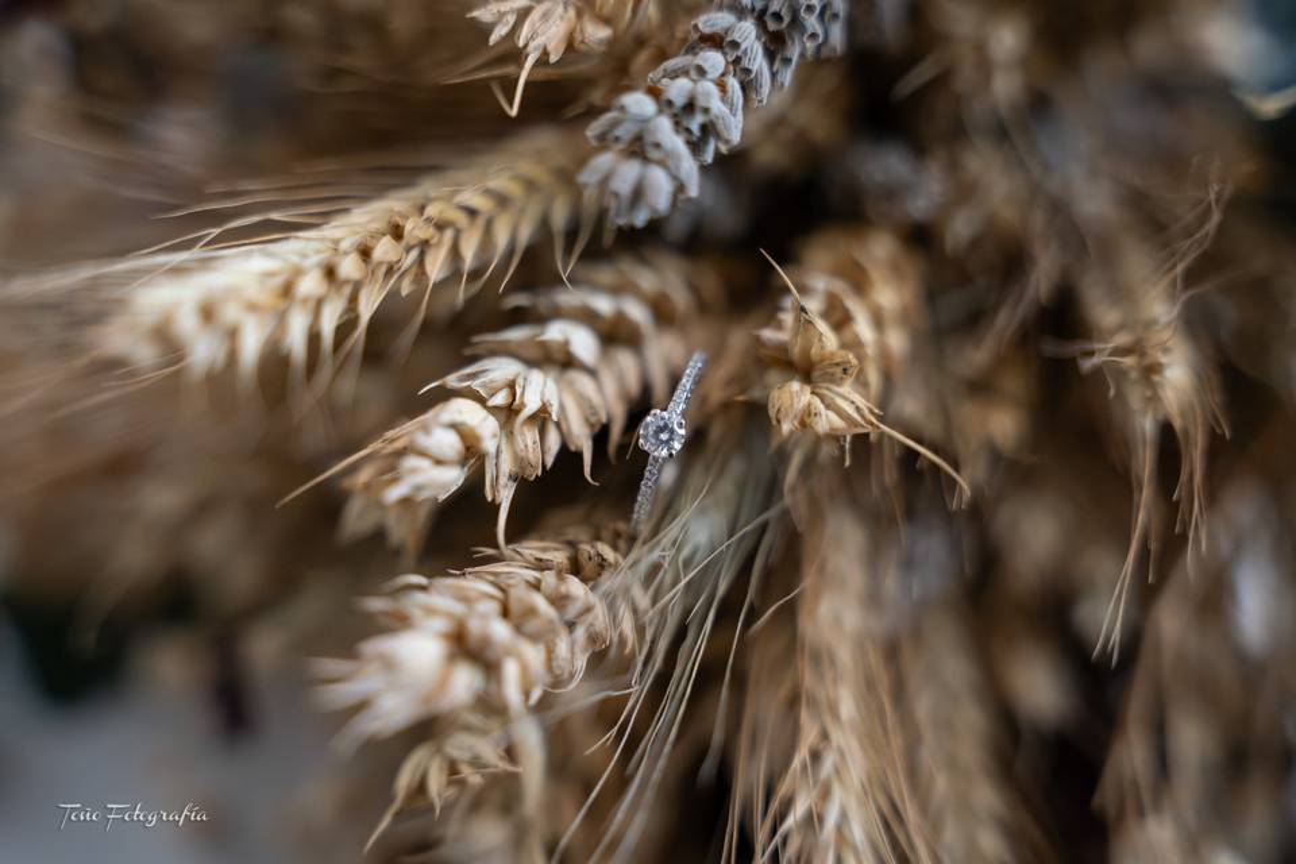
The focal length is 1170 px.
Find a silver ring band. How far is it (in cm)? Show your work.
Pixel: (664, 438)
Opposite edges: (632, 529), (697, 351)
Apparent size = √((697 - 632)² + (529 - 351)²) = 189 px
True size ≈ 1.8 cm
Distance = focal length × true size / apparent size = 1170 × 1.8 / 189 = 11.1 cm
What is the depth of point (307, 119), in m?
0.147
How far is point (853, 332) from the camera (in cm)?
11.1
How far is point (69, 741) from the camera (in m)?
0.149
